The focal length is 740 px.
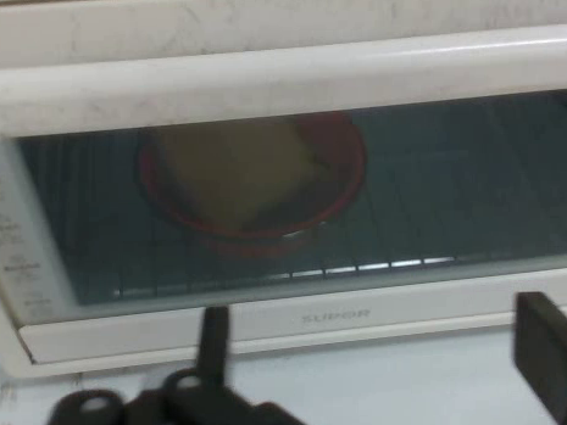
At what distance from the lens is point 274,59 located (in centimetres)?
26.0

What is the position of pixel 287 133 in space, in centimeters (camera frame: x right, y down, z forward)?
(0.2, -4.0, 37.2)

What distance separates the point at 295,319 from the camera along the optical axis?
1.585ft

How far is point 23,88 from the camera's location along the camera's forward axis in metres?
0.25

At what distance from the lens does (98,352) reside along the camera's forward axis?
1.551ft

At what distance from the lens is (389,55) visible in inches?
10.41

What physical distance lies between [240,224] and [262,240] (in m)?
0.02

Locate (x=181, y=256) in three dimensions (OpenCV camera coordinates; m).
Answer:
(-0.060, 0.026, 0.431)

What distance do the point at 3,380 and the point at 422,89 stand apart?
37.5cm

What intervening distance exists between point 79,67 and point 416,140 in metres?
0.19

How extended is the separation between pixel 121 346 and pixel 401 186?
0.679ft

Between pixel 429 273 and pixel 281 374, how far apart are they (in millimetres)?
129

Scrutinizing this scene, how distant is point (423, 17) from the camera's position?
0.31 metres

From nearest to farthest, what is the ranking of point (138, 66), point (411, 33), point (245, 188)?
point (138, 66)
point (411, 33)
point (245, 188)

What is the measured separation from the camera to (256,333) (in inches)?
19.17

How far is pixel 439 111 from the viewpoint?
372mm

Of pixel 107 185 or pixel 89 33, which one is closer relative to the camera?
pixel 89 33

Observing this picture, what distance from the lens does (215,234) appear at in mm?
424

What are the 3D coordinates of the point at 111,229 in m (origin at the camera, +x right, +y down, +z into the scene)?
(-0.094, 0.009, 0.400)

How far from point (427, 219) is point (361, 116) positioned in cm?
10.3

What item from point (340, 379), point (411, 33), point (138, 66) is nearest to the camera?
point (138, 66)
